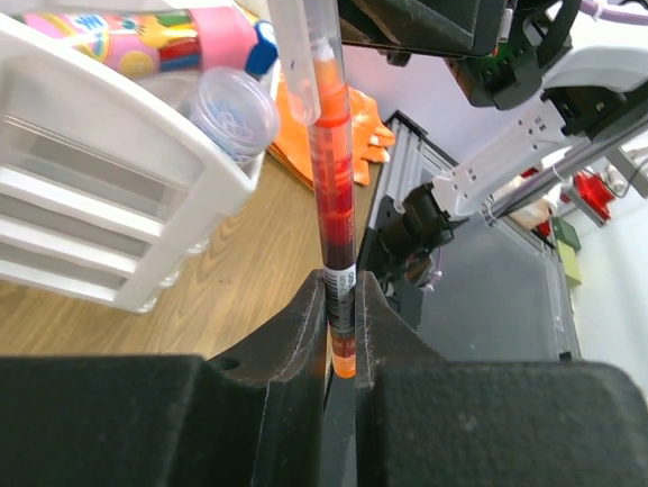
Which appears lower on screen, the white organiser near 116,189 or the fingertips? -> the fingertips
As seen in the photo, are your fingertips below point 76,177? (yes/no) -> yes
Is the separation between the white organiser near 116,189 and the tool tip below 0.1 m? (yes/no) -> no
